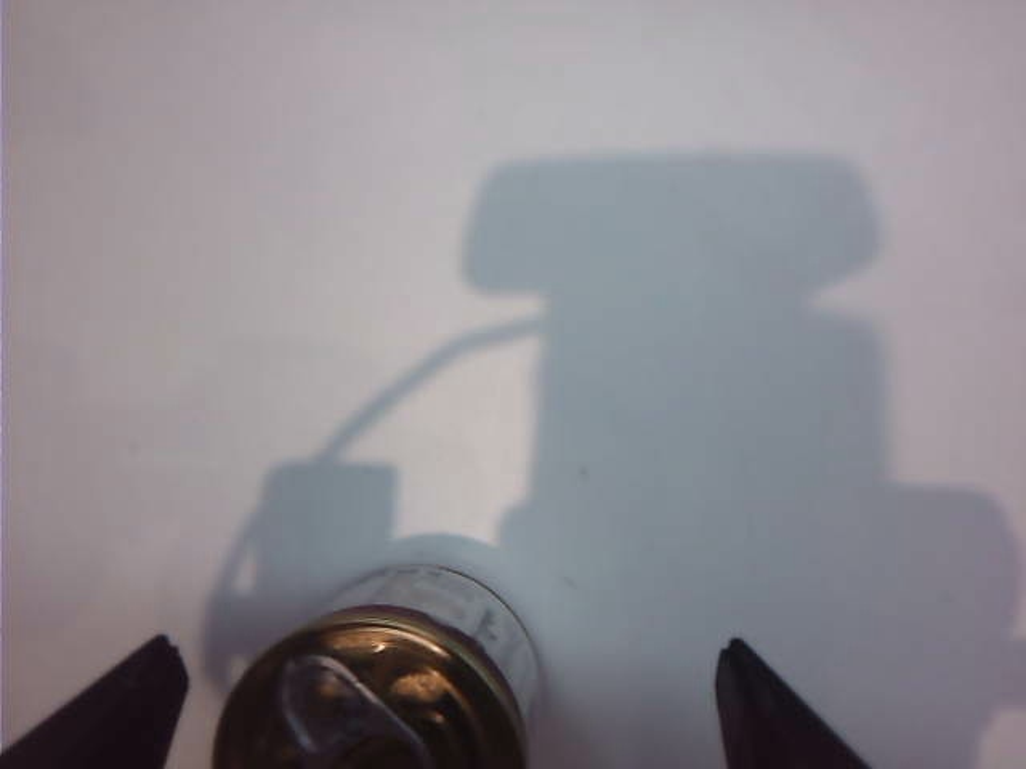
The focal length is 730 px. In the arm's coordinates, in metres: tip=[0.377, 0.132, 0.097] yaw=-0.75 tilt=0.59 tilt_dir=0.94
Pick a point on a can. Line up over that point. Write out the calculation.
Can: pixel (387, 649)
Where the gripper would land: (509, 560)
Offset right in the picture ≈ -0.017 m
Offset up in the picture ≈ -0.009 m
Picture right, in the arm's axes = (cos(yaw), sin(yaw)) = (cos(-0.75), sin(-0.75)) = (0.732, -0.682)
Picture up, in the arm's axes = (-sin(yaw), cos(yaw)) = (0.682, 0.732)
Move = offset right × picture right + offset up × picture up = -0.017 × (0.732, -0.682) + (-0.009) × (0.682, 0.732) = (-0.019, 0.005) m
Goal = tip + move = (0.377, 0.132) + (-0.019, 0.005) = (0.358, 0.137) m
Length of the move = √((-0.019)² + 0.005²) = 0.01965 m
Lined up already (within 0.02 m)? 0.01965 < 0.02, so yes
